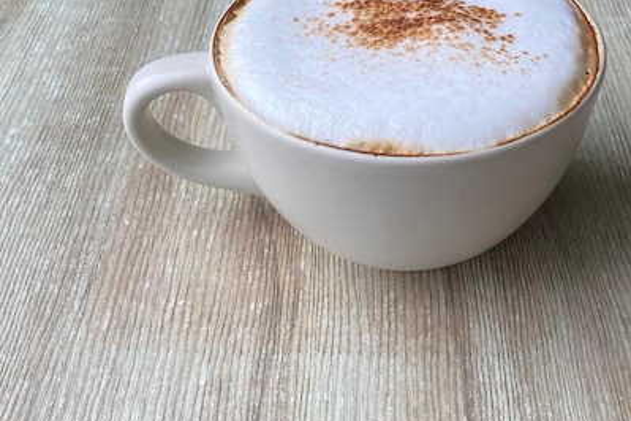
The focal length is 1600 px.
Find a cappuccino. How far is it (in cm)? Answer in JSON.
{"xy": [407, 51], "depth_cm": 42.6}
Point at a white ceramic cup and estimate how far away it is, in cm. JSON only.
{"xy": [361, 182], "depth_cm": 40.1}
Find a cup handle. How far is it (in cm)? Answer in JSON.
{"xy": [170, 143], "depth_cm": 45.9}
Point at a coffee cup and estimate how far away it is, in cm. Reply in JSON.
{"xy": [389, 98], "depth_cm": 40.9}
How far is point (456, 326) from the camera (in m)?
0.434
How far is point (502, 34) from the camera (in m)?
0.435
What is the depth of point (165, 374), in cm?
42.0
